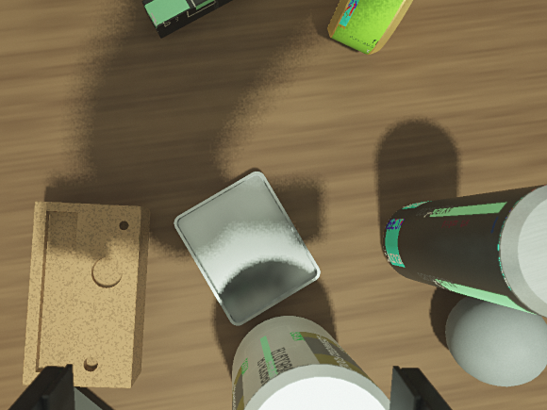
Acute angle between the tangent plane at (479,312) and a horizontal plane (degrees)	63
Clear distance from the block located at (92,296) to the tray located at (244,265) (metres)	0.018
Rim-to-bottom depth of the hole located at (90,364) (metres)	0.006
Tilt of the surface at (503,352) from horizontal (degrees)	24
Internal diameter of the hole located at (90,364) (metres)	0.009
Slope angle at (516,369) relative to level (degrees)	27
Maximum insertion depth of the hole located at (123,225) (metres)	0.007
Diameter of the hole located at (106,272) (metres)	0.019
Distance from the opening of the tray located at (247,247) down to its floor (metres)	0.008
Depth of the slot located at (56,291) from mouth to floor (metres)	0.004
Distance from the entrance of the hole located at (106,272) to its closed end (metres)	0.004
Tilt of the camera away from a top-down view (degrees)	7
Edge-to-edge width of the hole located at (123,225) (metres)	0.006
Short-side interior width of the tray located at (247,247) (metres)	0.064
